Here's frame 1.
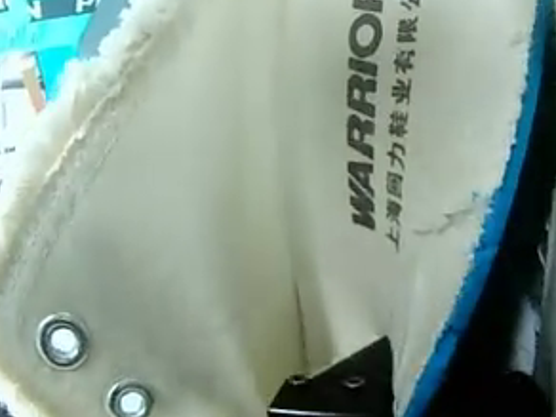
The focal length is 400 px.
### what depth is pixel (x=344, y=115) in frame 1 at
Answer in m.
0.08 meters

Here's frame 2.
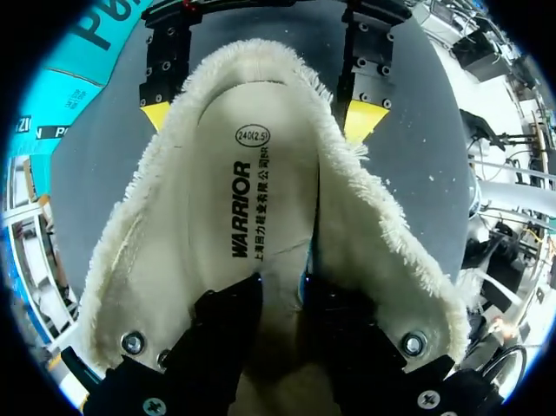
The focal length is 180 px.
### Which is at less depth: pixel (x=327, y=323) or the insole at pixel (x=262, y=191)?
pixel (x=327, y=323)

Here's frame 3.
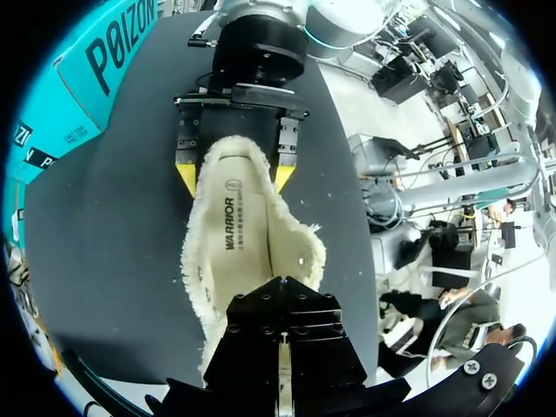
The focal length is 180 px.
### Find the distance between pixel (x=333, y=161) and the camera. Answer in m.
0.26 meters

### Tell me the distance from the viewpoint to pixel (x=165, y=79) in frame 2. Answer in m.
0.05 meters

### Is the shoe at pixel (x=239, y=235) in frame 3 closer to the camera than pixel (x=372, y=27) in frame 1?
no

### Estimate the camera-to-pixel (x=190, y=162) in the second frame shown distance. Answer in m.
0.08 meters

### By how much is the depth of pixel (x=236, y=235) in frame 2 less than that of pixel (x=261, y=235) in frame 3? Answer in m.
0.09 meters

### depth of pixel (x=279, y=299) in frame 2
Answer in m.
0.10 meters

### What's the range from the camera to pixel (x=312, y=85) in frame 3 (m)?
0.27 meters

